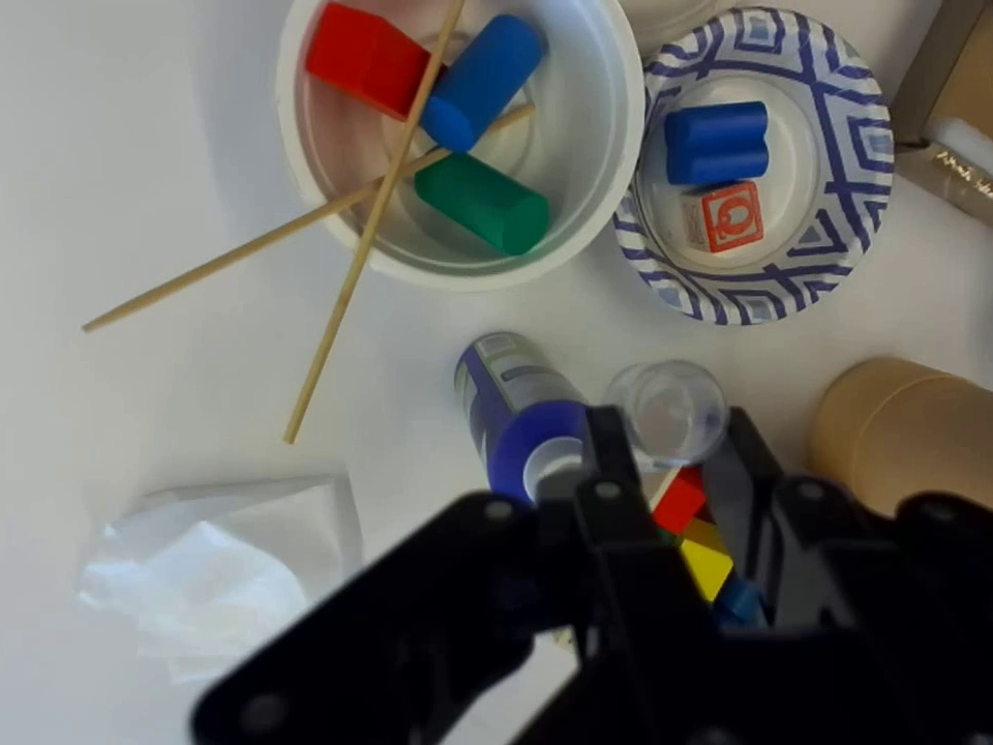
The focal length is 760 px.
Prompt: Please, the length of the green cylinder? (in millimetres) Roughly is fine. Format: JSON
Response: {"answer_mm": 61}

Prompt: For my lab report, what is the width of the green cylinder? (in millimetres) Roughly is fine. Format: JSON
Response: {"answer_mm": 30}

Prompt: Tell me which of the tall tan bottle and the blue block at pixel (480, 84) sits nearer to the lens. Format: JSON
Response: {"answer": "blue block"}

